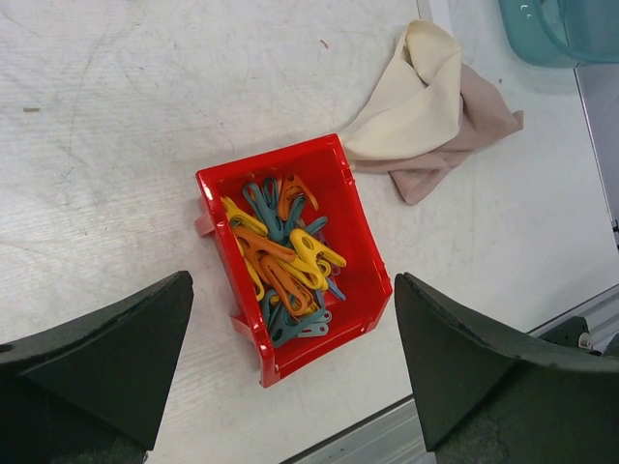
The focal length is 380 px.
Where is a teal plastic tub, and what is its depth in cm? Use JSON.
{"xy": [551, 33], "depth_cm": 45.0}
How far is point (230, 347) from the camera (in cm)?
33.8
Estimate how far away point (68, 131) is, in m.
0.301
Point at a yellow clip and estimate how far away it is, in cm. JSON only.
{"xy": [308, 246], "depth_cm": 33.3}
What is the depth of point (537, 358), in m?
0.068
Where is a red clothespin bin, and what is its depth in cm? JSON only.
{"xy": [316, 159], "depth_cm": 31.9}
